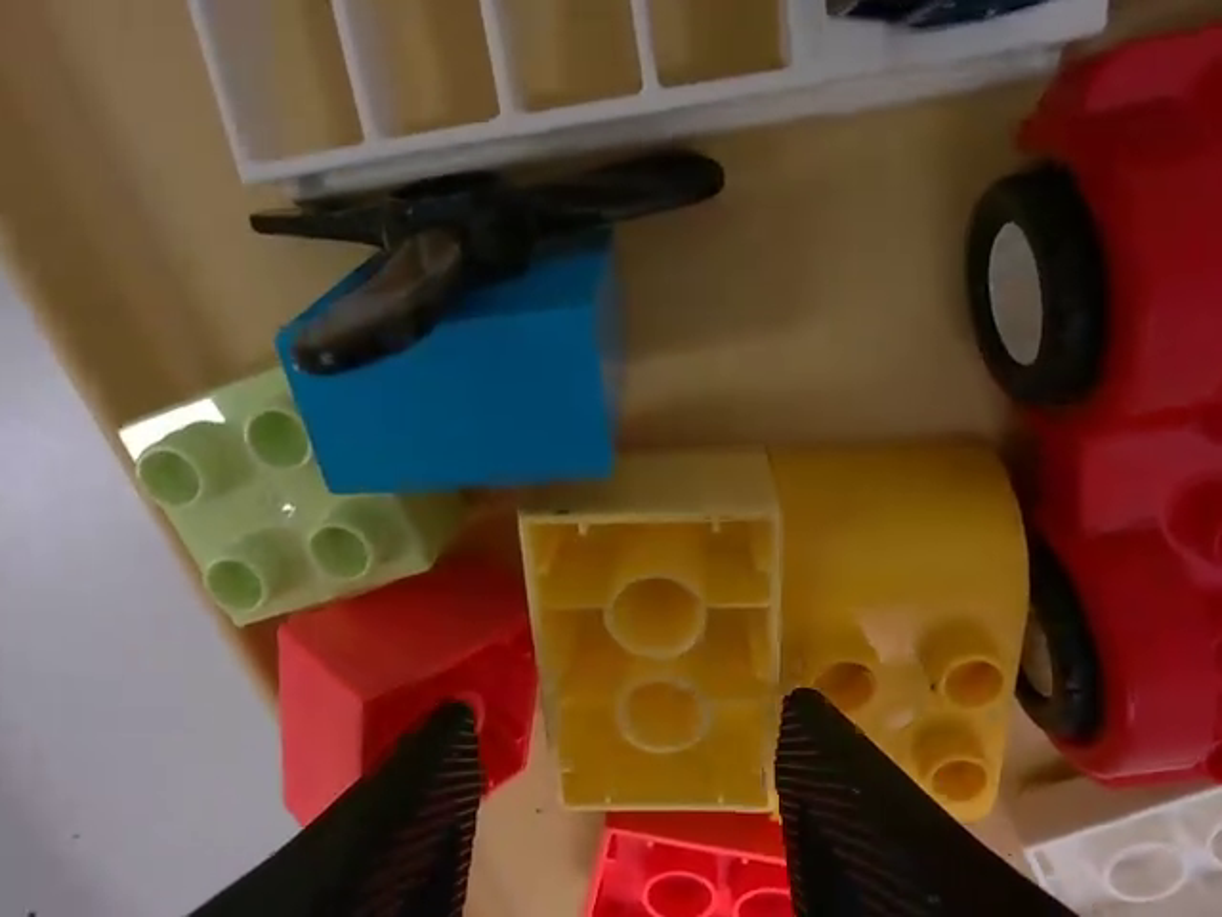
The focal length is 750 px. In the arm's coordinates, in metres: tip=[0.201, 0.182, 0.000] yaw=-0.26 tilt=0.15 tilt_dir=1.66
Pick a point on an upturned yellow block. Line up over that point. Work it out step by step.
Upturned yellow block: at (659, 667)
Spot straight below the gripper: (633, 701)
Error right in the image: about 0.004 m
Error up in the image: about 0.004 m
Image right, in the arm's axes = (cos(yaw), sin(yaw)) = (cos(-0.26), sin(-0.26)) = (0.966, -0.257)
Image up, in the arm's axes = (-sin(yaw), cos(yaw)) = (0.257, 0.966)
Move = error right * image right + error up * image up = 0.004 * (0.966, -0.257) + 0.004 * (0.257, 0.966) = (0.005, 0.003) m
Goal = tip + move = (0.201, 0.182) + (0.005, 0.003) = (0.206, 0.185) m
Length of the move = sqrt(0.005^2 + 0.003^2) = 0.006 m
Lined up before moving (within 0.02 m)? 0.006 < 0.02, so yes
